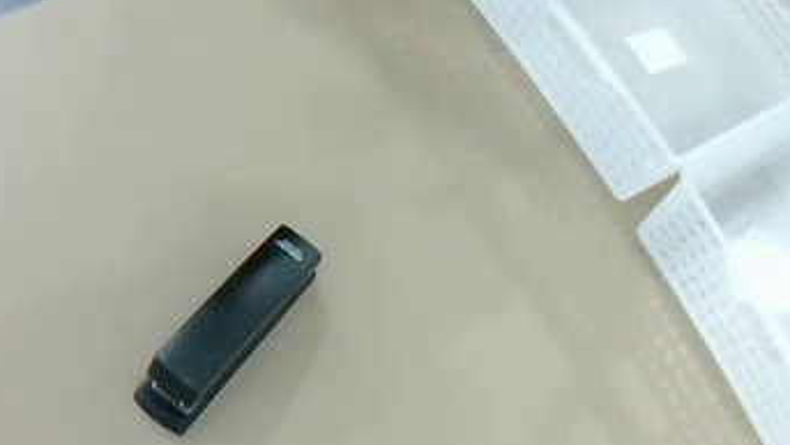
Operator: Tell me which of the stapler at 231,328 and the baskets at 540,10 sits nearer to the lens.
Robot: The stapler
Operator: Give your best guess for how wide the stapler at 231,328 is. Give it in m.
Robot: 0.033 metres
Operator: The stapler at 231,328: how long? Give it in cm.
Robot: 11.9 centimetres
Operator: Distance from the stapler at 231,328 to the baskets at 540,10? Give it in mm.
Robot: 303 millimetres
